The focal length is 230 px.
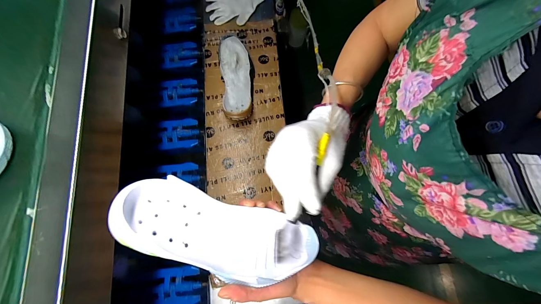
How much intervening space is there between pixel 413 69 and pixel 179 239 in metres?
0.295

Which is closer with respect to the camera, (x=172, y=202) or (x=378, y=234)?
(x=172, y=202)

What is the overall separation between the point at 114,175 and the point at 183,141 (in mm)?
200

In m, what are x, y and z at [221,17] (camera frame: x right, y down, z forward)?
(-0.166, -0.456, 0.780)

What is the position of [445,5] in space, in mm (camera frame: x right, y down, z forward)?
(139, -116, 183)

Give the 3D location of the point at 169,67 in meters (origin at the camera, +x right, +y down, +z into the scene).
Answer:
(-0.346, -0.288, 0.784)

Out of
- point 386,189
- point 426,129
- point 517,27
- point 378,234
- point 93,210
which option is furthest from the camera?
point 93,210

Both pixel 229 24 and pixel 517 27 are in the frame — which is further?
pixel 229 24

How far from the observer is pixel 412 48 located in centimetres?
21.2

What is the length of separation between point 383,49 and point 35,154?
48.0cm

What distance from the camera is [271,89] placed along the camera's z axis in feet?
2.339

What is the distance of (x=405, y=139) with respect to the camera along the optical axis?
21.4cm

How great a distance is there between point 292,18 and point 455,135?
829mm

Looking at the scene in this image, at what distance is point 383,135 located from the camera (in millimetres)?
249

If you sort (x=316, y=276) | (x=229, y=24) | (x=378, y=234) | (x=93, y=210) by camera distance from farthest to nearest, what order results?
(x=229, y=24), (x=93, y=210), (x=378, y=234), (x=316, y=276)

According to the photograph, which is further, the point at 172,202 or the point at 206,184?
the point at 206,184

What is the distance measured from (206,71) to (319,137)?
573mm

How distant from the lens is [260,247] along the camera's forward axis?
0.296 m

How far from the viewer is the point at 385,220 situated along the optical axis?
1.205ft

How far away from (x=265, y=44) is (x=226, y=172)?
444 mm

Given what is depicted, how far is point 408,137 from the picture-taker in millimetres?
210

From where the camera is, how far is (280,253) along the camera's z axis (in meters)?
0.291

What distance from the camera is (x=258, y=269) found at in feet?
0.917
